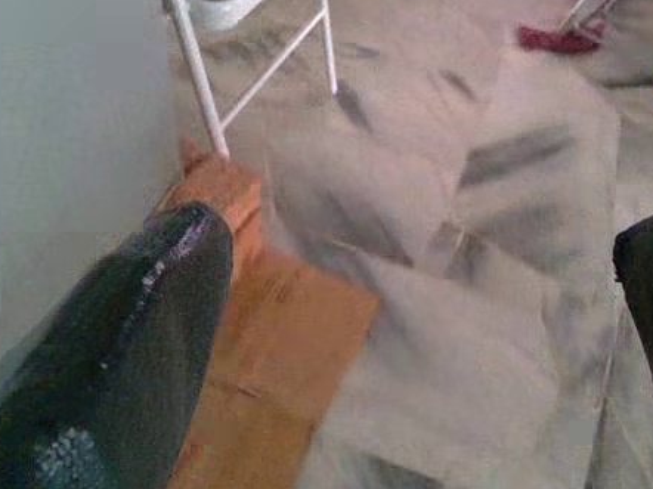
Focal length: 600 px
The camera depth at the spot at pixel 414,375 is 929 mm.
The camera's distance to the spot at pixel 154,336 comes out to 74 mm.
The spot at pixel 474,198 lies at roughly 1164 mm from the camera.
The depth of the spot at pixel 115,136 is 607 mm.
